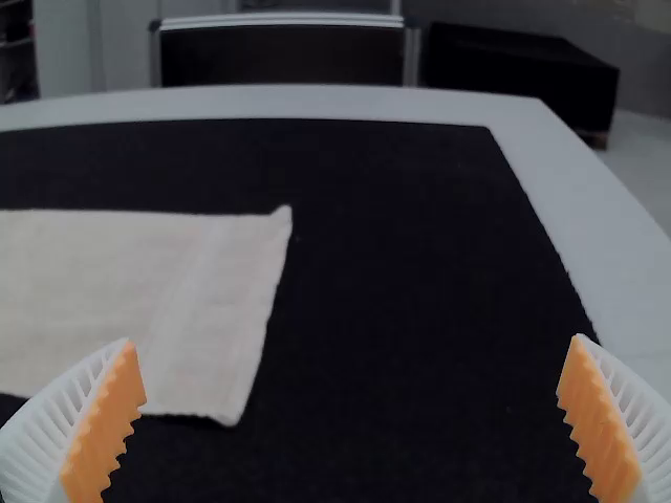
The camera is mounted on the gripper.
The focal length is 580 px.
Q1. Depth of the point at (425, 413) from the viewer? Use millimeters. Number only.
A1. 355

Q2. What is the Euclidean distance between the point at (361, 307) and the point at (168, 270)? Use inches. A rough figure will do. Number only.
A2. 7

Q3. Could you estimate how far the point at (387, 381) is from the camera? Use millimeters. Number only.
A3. 380

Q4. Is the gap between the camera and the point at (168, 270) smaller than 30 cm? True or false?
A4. False.

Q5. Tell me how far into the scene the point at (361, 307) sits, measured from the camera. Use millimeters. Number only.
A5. 450

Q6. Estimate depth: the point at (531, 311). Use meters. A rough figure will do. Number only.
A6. 0.45

